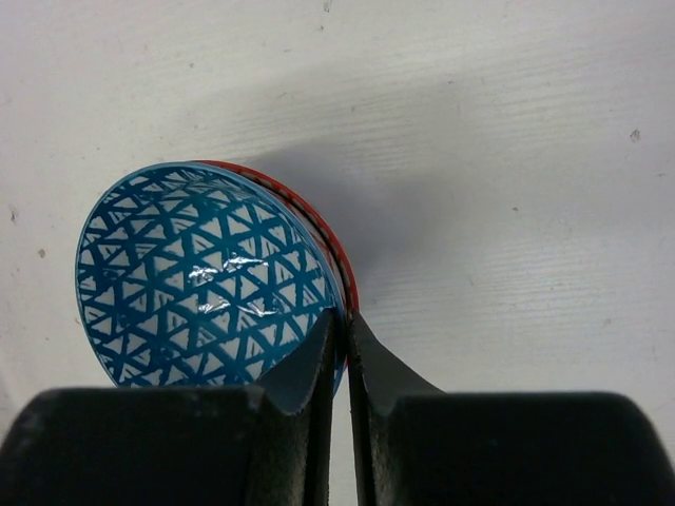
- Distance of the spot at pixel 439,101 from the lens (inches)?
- ~7.1 in
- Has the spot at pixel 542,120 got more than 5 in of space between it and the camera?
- Yes
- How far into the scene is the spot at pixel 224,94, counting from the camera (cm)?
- ~20.0 cm
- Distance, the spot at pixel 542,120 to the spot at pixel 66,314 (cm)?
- ~28.8 cm
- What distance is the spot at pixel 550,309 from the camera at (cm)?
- ~19.7 cm
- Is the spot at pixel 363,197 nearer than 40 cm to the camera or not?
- Yes
